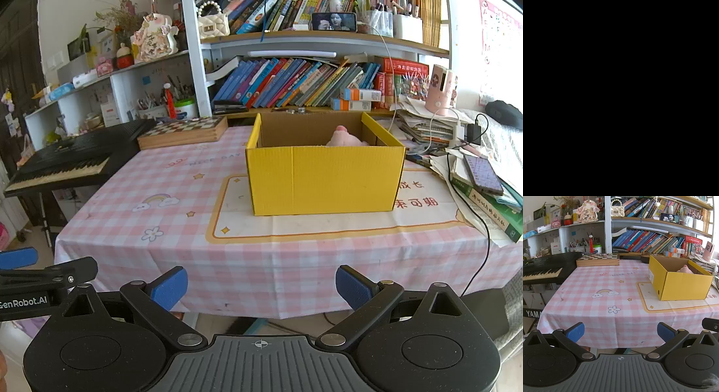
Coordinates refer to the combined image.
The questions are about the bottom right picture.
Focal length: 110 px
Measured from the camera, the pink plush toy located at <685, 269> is 18 inches away.
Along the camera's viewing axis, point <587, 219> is 26 inches out.
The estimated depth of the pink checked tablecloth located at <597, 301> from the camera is 16 inches.
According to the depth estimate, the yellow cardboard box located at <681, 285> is 14 inches from the camera.
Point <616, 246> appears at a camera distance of 33 inches.
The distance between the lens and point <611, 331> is 15 inches.
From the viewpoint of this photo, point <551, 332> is 15 inches away.
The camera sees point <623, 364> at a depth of 2 inches.
